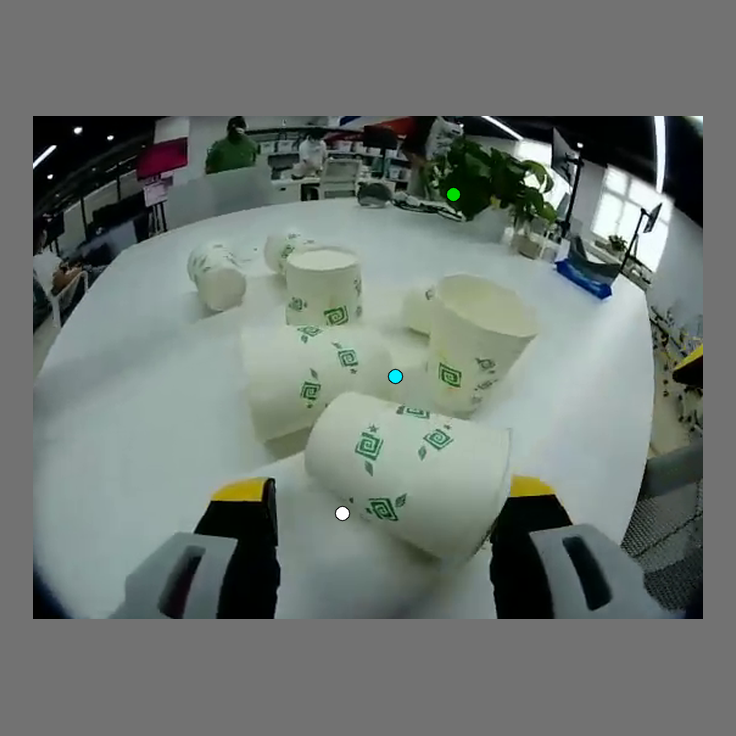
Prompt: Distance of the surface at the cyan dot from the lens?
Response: Roughly 20.8 centimetres.

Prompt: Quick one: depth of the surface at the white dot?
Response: Roughly 12.9 centimetres.

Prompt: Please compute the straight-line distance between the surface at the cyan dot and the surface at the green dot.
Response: Roughly 63.8 centimetres.

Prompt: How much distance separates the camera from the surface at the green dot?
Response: Roughly 56.7 centimetres.

